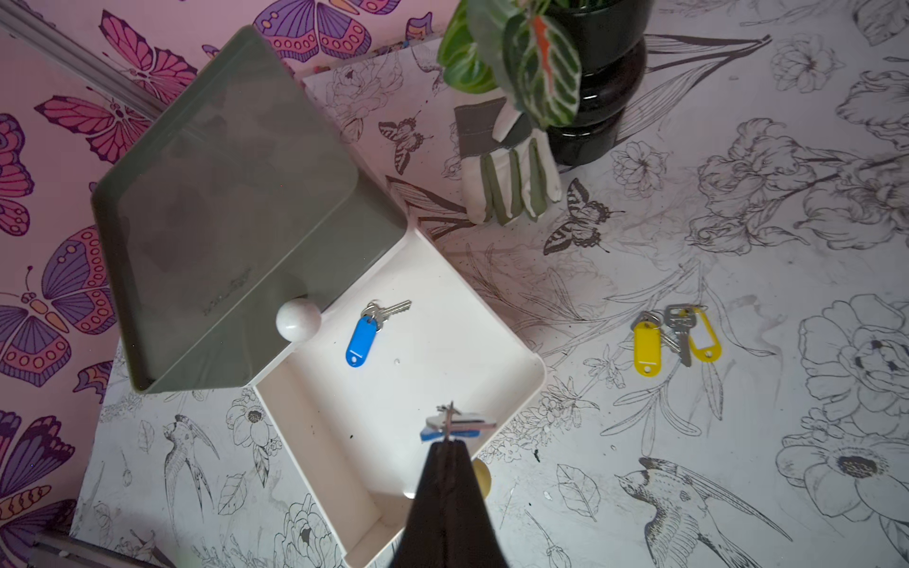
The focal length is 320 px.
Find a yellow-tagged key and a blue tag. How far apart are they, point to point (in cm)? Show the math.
Yellow-tagged key: at (648, 363), depth ~ 30.6 cm
Blue tag: at (367, 326), depth ~ 31.4 cm
Offset across the image ~ 27.3 cm
Depth offset = 31.4 - 30.6 = 0.8 cm
Total distance = sqrt(offset across the image**2 + depth offset**2) = sqrt(27.3**2 + 0.8**2) = 27.3 cm
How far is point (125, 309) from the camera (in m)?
0.231
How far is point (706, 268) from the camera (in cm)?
31.1
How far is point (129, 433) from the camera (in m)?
0.499
